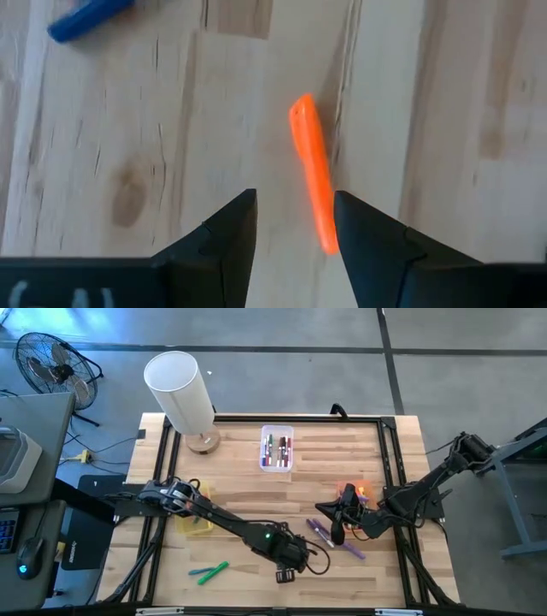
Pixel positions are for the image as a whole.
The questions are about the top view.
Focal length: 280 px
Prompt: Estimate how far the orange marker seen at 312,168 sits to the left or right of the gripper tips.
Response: right by 0.8 centimeters

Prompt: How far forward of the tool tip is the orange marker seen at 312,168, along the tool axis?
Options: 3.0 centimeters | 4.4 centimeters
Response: 3.0 centimeters

